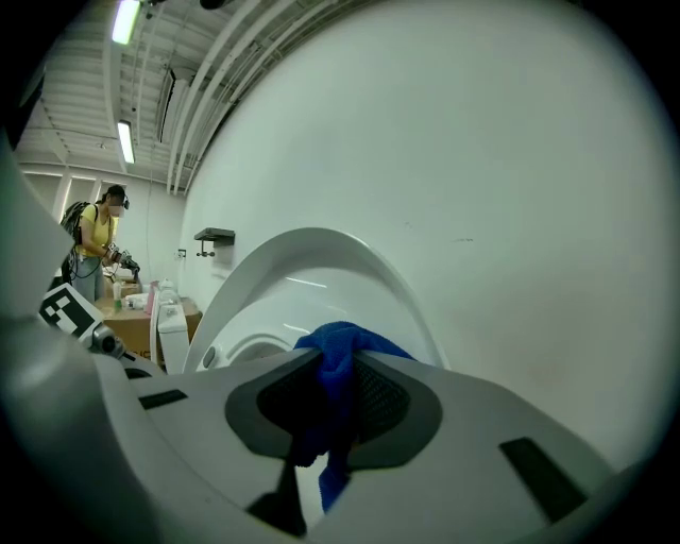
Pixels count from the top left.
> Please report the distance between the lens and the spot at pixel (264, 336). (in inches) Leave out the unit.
6.5
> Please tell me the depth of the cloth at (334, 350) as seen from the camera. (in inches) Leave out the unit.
3.8
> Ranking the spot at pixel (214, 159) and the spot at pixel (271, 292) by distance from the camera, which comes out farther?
spot at pixel (214, 159)
